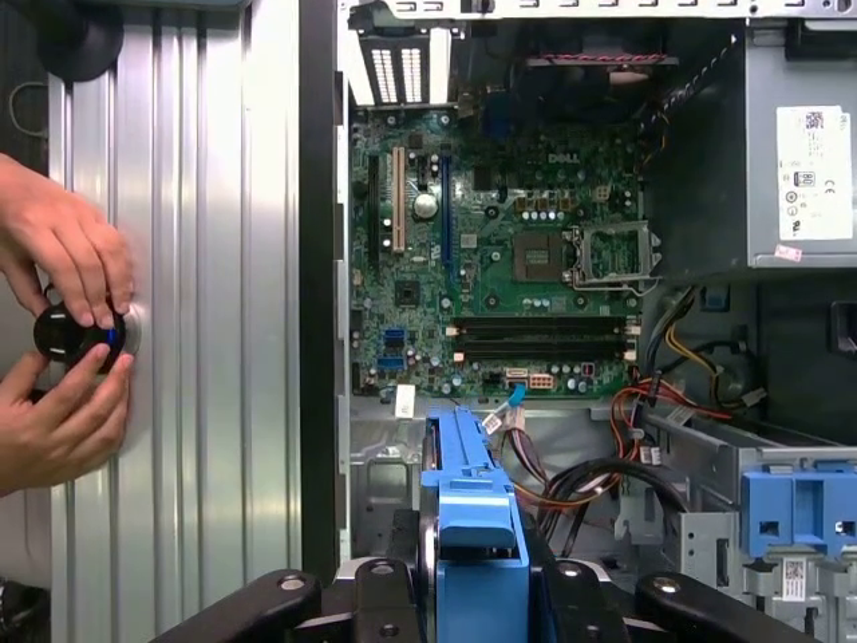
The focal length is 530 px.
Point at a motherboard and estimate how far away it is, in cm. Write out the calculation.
Pixel: (504, 255)
Opposite edges: (504, 137), (504, 391)
Size in the image = 391 - 137 = 254 px
Real size ≈ 21.6 cm
Distance = focal length * real size / size in the image = 530 * 21.6 / 254 = 45.1 cm
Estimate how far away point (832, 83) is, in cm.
30.6
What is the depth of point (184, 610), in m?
0.471
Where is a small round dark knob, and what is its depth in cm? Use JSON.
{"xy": [63, 340], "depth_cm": 42.0}
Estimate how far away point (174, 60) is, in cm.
46.7
